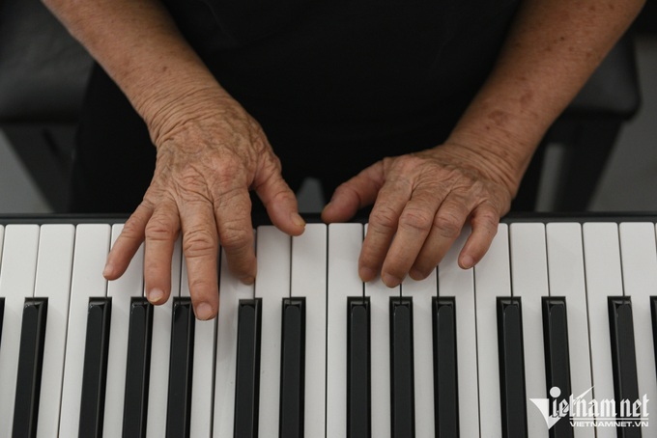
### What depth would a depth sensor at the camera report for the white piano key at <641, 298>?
691 mm.

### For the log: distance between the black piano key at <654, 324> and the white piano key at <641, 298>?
19 mm.

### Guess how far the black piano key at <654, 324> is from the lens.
684 mm.

